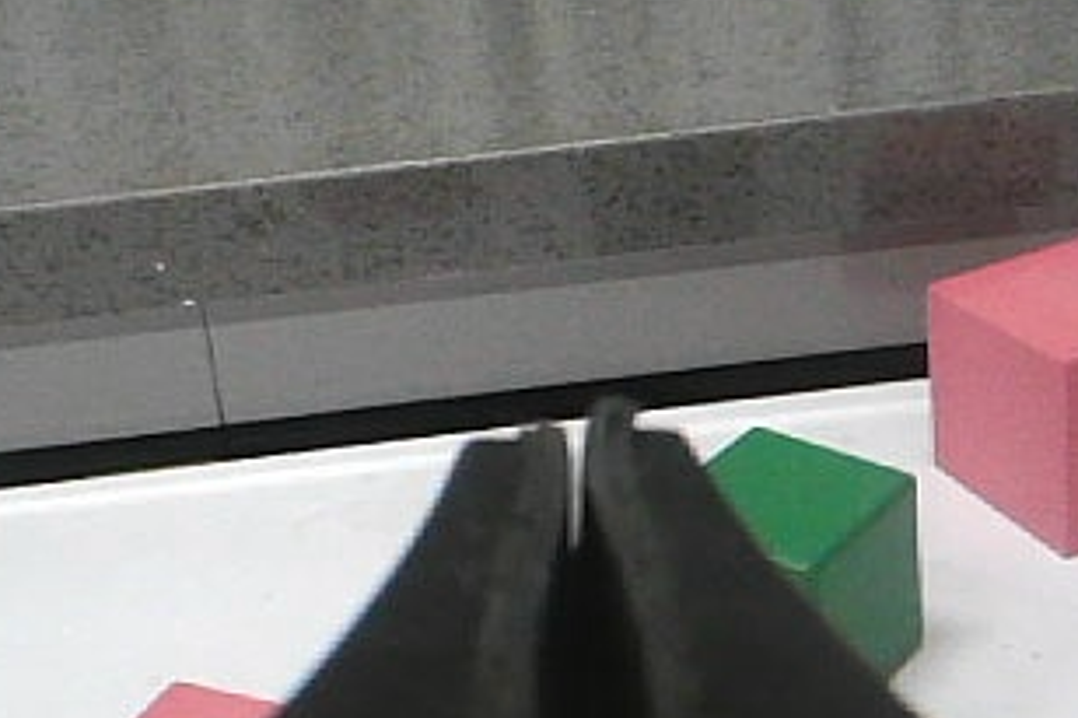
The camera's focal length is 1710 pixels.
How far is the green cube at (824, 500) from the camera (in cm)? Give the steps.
Physical size: about 5.9 cm
Opposite edges: (759, 429), (922, 607)
Apparent size = sqrt((922 - 759)^2 + (607 - 429)^2) = 241 px
Distance = focal length * physical size / apparent size = 1710 * 5.9 / 241 = 41.9 cm
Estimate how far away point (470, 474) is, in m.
0.115
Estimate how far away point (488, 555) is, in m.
0.101
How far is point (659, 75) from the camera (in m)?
0.592
